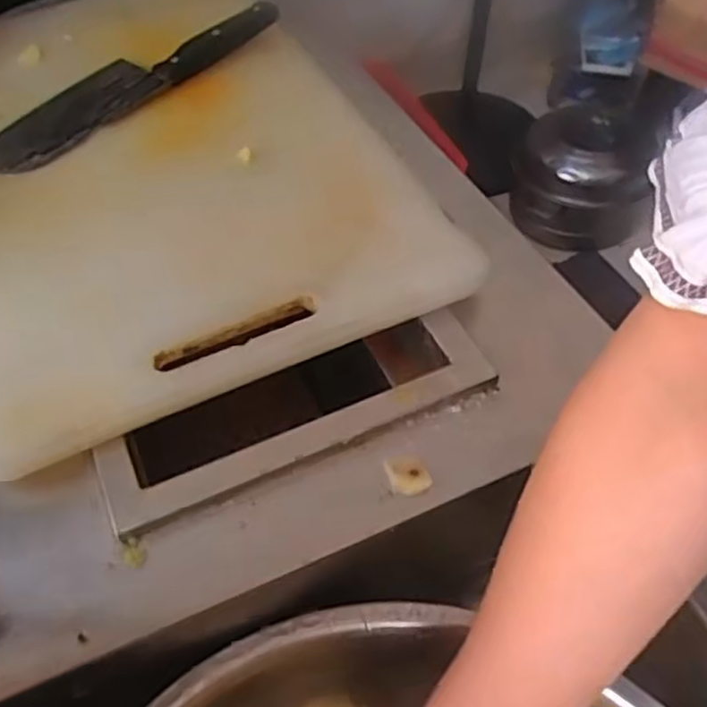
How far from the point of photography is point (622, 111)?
1.566 m

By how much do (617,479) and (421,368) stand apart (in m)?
0.215

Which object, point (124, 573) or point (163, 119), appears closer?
point (124, 573)

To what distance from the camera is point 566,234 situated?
5.121 feet

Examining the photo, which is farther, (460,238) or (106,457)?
(460,238)

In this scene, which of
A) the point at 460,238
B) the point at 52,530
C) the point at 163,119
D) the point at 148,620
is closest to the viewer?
the point at 148,620

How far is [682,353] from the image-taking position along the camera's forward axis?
27.1 cm

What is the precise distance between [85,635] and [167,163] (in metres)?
0.337

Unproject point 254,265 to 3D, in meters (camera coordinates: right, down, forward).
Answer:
(-0.067, -0.059, 0.472)

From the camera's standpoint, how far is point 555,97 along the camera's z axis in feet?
6.495

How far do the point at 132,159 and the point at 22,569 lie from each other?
30.8 cm

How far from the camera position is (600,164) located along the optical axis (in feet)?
4.941

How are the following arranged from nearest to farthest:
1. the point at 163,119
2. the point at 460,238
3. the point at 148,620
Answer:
1. the point at 148,620
2. the point at 460,238
3. the point at 163,119

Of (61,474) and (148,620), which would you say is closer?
(148,620)

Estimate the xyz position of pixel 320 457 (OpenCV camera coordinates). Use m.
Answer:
(-0.020, 0.061, 0.416)

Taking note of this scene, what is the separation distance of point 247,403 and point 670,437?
0.283 m

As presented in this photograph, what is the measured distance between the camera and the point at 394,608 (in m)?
0.420

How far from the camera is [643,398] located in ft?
0.910

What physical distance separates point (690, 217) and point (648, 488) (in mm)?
106

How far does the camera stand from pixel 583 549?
28.8 cm

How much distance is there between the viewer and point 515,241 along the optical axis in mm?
512

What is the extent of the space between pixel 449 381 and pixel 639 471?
169 millimetres

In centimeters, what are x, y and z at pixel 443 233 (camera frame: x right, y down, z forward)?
(6.1, -8.3, 50.0)
